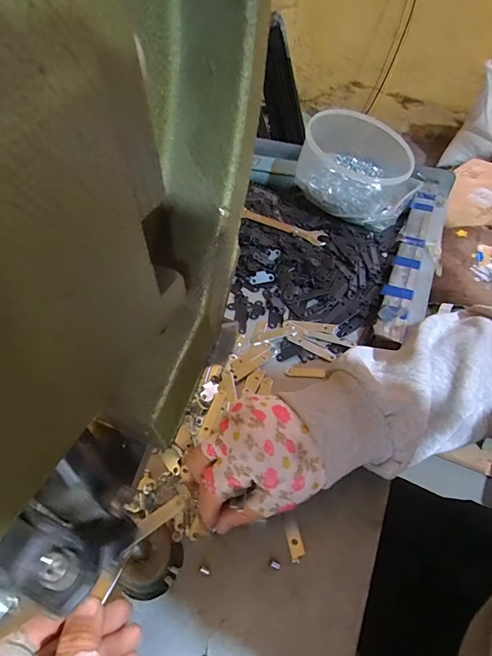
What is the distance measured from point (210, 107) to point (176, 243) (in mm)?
48

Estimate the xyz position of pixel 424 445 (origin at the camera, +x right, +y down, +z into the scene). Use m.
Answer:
(0.130, 0.086, 0.289)

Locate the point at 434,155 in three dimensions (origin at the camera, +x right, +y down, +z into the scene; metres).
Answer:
(1.181, -1.080, 2.482)

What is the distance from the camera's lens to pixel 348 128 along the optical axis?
0.57m

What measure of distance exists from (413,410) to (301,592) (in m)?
0.15

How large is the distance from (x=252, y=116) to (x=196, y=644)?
0.30m

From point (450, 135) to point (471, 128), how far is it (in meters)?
0.55

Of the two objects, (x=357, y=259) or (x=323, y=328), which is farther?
(x=357, y=259)

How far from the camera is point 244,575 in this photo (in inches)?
11.03

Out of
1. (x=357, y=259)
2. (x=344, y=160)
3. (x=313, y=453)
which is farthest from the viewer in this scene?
(x=344, y=160)

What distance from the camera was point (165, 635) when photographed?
259mm

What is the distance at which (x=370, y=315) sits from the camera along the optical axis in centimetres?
44.0

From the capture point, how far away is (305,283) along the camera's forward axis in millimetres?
466

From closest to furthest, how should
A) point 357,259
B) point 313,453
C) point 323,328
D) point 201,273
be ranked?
point 201,273 < point 313,453 < point 323,328 < point 357,259

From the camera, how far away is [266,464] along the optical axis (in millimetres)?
253

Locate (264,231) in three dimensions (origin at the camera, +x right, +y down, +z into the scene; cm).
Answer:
(2.5, -13.0, 53.0)

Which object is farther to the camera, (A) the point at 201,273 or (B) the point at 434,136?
(B) the point at 434,136

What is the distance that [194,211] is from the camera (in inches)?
5.73

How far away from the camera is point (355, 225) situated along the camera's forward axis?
543mm

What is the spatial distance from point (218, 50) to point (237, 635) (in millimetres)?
318

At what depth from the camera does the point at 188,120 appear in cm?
14.0

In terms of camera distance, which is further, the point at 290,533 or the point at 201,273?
the point at 290,533

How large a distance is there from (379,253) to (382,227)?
61mm
